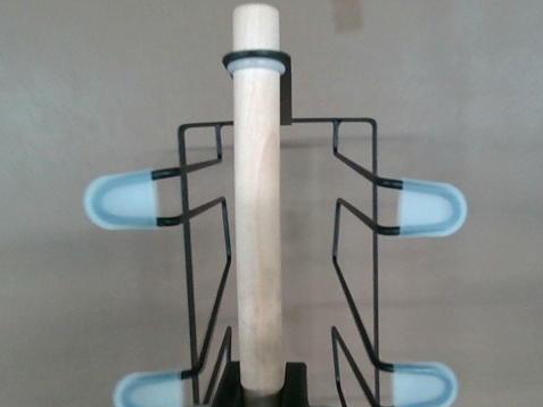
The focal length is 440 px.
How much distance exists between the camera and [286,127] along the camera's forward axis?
0.372 meters

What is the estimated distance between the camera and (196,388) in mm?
244

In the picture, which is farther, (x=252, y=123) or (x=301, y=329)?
(x=301, y=329)

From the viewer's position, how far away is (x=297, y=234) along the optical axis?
1.246ft

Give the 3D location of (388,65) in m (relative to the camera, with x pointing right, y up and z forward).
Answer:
(0.097, 0.114, 0.362)

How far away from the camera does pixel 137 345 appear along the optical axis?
398mm

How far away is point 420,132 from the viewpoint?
365mm

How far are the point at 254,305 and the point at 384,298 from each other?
27.5 cm

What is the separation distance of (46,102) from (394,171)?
30.0 centimetres

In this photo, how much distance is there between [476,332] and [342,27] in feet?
0.940

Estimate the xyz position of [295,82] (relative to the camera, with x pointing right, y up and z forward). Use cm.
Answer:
(2.0, 10.0, 36.9)

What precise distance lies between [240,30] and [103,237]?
12.26 inches

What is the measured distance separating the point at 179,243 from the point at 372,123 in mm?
195

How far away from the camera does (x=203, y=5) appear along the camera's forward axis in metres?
0.368

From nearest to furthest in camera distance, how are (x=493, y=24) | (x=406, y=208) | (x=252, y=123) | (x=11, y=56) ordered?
(x=252, y=123) → (x=406, y=208) → (x=493, y=24) → (x=11, y=56)

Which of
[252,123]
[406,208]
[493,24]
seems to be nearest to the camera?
[252,123]

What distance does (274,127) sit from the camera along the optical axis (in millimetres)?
128

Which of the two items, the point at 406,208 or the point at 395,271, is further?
the point at 395,271

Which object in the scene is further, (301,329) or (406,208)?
(301,329)

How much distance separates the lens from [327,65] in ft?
1.200

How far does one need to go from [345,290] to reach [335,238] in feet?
0.154

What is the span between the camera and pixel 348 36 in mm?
362

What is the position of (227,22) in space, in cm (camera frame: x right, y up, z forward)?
(-3.6, 14.8, 36.8)
